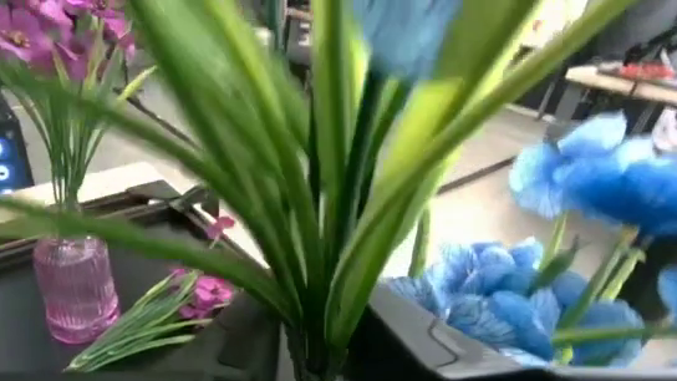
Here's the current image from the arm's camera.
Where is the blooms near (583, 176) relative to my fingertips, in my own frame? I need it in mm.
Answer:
right: 64mm, up: 31mm and forward: 1mm
